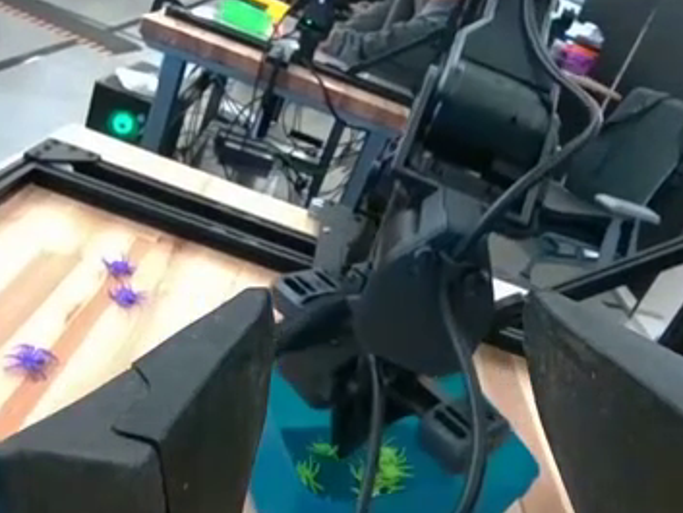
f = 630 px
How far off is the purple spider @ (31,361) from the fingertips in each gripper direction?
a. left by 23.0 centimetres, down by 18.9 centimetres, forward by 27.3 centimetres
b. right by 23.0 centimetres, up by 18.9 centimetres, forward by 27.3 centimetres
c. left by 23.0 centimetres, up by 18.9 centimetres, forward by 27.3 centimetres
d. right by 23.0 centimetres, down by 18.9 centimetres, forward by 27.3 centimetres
a
